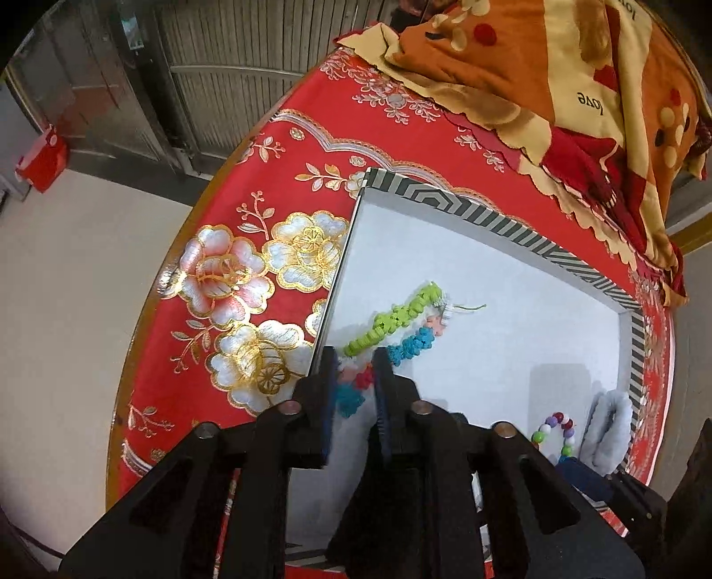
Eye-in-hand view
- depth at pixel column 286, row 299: 156 mm
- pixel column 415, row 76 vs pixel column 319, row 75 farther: Pixel column 415, row 76
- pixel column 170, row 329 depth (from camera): 129 mm
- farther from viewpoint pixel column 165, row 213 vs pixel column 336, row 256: Pixel column 165, row 213
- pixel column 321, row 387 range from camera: 87 mm
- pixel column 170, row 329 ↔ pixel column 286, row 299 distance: 71 mm
